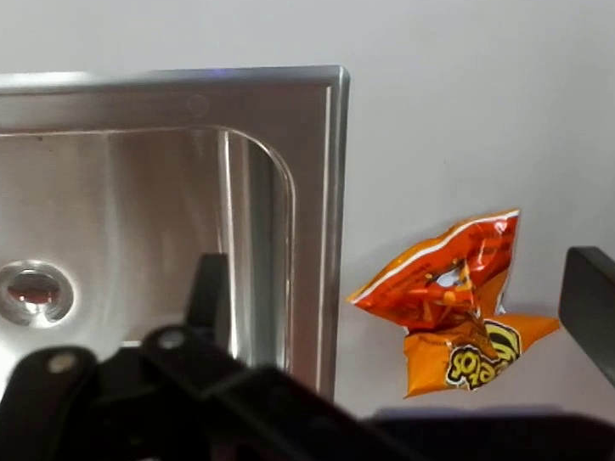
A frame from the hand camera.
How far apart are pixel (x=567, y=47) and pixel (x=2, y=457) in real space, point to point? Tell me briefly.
The real-world distance between pixel (x=567, y=47) and pixel (x=2, y=457) is approximately 36 centimetres.
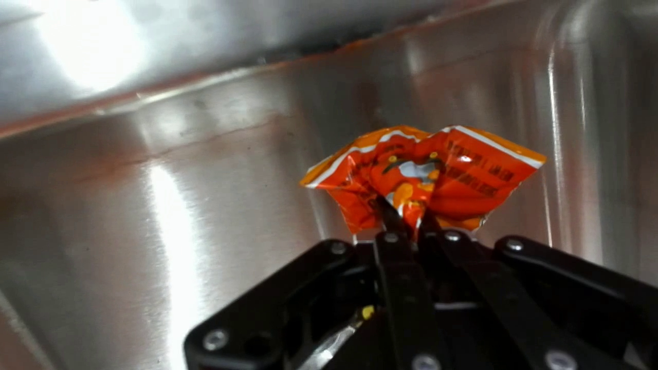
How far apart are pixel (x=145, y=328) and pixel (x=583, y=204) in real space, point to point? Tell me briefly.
The real-world distance between pixel (x=145, y=328) and pixel (x=583, y=204) is approximately 29 centimetres.
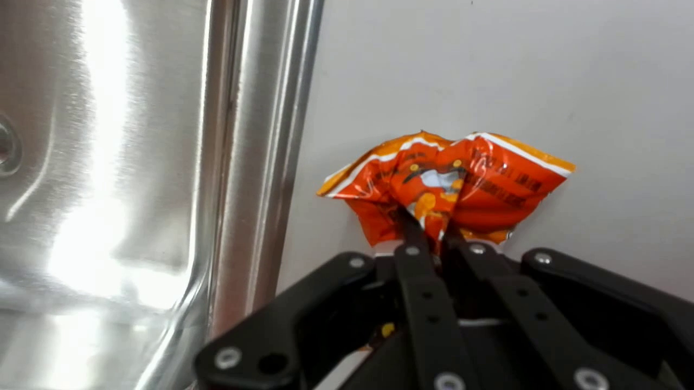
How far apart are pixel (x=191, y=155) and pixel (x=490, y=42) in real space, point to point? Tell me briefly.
The real-world distance between pixel (x=191, y=155) and pixel (x=490, y=42) is approximately 22 centimetres.
